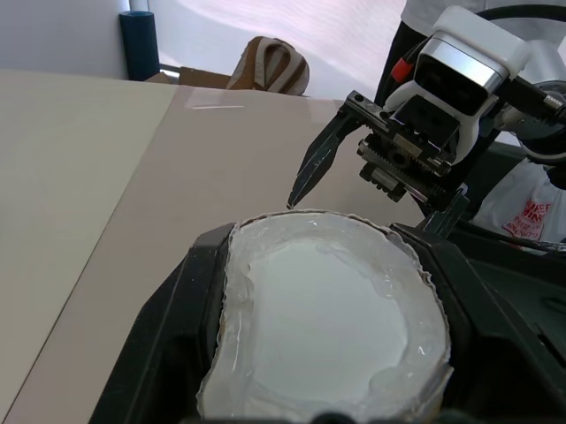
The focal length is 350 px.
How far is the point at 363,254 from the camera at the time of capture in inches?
3.15

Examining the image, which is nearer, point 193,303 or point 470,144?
point 193,303

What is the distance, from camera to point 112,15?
3.684 ft

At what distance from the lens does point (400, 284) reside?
72 millimetres

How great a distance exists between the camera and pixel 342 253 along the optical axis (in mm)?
81

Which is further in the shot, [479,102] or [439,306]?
[479,102]

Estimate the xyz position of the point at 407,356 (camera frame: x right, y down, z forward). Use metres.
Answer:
(0.022, 0.026, 0.063)

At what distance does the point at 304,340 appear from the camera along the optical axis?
0.067 meters

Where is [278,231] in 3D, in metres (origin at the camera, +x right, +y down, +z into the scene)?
(-0.001, 0.004, 0.086)

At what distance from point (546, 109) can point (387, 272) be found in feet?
0.462

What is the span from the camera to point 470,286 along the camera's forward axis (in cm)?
6.5

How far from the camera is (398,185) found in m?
0.225

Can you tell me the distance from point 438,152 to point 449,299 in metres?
0.148

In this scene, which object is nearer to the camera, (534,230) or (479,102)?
(479,102)

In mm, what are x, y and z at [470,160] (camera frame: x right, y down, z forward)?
(109, -31, 203)

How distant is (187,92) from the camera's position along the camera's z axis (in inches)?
25.11

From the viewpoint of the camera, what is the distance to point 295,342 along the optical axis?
0.067 metres

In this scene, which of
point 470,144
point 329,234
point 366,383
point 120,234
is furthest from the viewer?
point 120,234

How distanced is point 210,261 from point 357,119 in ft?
0.537

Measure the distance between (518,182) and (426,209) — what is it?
3.315 feet

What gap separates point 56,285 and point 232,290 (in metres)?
0.292

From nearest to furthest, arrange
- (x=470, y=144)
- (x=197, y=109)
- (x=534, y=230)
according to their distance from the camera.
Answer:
(x=470, y=144), (x=197, y=109), (x=534, y=230)
